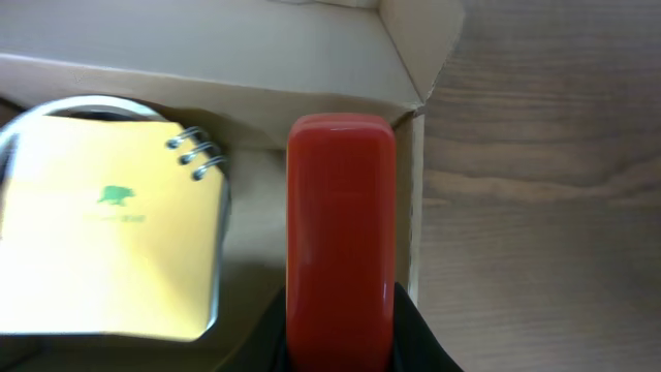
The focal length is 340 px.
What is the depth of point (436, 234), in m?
0.24
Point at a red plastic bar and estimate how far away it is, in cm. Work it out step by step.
Location: (341, 149)
Opposite edges: (289, 242), (394, 243)
Span in the image = sqrt((394 - 289)^2 + (243 - 242)^2) = 105 px
True span ≈ 2.1 cm
Depth = focal length * true span / span in the image = 340 * 2.1 / 105 = 6.8 cm
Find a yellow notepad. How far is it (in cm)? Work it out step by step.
Location: (111, 231)
Opposite edges: (107, 333), (117, 122)
Span in the image = sqrt((117 - 107)^2 + (333 - 122)^2) = 211 px
True span ≈ 7.7 cm
Depth = focal length * true span / span in the image = 340 * 7.7 / 211 = 12.4 cm
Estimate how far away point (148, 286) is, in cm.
11.6
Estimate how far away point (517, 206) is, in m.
0.25
